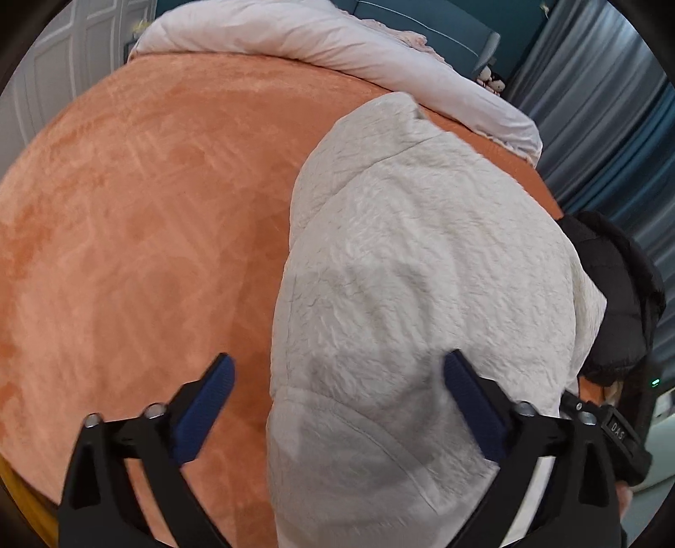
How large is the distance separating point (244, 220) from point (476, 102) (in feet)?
3.042

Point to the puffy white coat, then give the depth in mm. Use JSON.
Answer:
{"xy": [421, 273], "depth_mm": 121}

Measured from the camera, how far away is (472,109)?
0.685m

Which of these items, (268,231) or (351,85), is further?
(351,85)

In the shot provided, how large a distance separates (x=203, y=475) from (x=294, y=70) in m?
0.850

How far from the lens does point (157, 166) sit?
0.255m

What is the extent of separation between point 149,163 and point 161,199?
8.2cm

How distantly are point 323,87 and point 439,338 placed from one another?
65.6 cm

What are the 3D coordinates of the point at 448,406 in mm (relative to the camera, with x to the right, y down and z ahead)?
(47, 52, 96)

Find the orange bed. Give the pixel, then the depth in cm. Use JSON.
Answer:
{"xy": [147, 210], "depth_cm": 22.4}

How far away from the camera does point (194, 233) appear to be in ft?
0.763

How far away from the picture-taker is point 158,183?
244mm

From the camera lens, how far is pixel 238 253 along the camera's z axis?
0.785 ft

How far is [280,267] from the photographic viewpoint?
24.8 centimetres

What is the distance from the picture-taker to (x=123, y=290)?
0.180 m

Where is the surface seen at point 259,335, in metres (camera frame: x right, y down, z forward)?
(-0.066, 0.044, 0.210)

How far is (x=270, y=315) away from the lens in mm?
222

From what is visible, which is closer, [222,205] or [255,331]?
[255,331]

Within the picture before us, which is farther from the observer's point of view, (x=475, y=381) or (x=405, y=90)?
(x=405, y=90)
